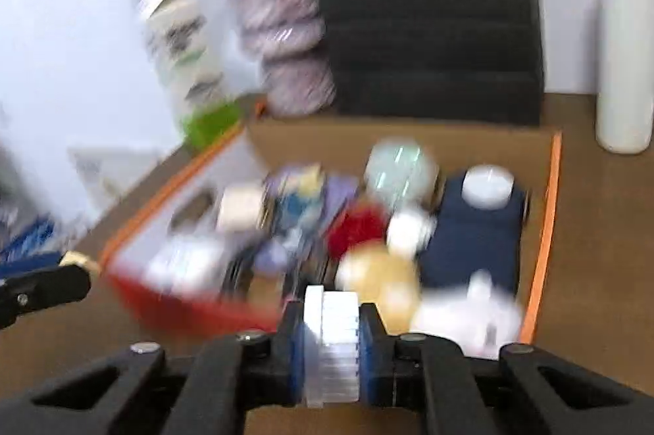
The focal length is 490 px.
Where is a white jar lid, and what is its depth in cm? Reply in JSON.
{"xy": [487, 185], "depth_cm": 37.9}
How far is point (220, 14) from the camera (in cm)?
75.6
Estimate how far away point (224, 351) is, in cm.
8.8
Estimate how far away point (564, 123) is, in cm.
50.4
